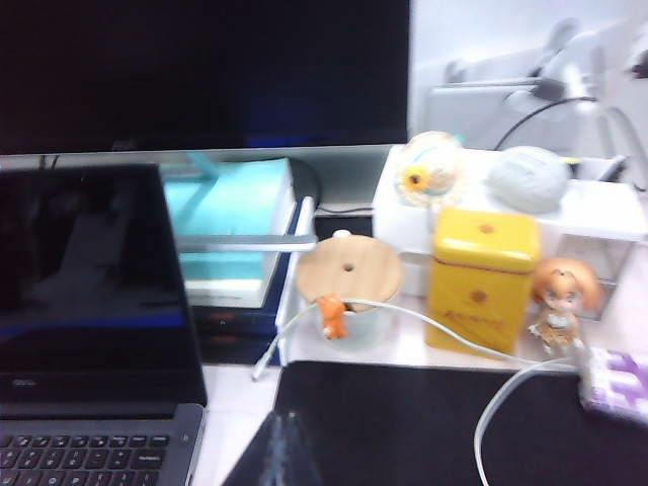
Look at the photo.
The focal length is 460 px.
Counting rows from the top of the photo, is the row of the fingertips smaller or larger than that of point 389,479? smaller
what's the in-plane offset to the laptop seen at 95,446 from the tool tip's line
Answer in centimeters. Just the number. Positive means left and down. [18.9, 26.4]
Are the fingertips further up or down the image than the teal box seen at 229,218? down
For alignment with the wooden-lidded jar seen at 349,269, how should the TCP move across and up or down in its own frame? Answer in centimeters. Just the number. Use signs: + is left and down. [-2.2, 17.5]
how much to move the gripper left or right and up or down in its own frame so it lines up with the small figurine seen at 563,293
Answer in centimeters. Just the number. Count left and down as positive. [-20.5, 16.5]
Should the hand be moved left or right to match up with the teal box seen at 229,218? left
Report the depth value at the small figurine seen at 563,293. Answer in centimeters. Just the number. 39.9
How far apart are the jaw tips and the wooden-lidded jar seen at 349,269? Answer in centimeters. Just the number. 35.2
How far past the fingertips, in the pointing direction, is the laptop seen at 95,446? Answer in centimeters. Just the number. 17.2
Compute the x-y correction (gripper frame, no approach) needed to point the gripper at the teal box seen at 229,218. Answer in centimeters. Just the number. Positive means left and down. [10.4, 14.9]
